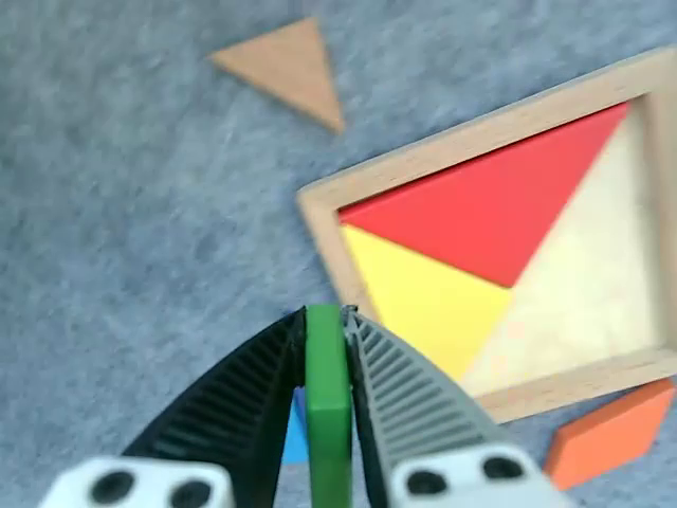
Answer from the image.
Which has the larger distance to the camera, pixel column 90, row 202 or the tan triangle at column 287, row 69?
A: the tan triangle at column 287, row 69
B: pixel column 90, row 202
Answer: B
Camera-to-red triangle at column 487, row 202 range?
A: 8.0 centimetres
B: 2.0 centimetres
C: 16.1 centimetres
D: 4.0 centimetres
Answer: C
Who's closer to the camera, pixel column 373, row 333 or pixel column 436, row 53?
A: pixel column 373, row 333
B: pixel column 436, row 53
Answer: A
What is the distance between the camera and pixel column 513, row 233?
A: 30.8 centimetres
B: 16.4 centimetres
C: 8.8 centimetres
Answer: B
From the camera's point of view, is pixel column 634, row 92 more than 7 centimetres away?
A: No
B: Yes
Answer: B
